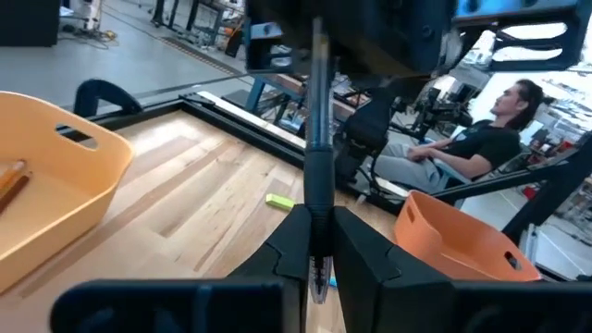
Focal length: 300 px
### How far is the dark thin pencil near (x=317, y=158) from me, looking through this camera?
3.9 inches

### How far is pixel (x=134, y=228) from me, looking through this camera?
12.1 inches

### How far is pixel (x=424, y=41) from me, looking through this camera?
4.6 inches

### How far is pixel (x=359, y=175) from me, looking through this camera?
25.3 inches

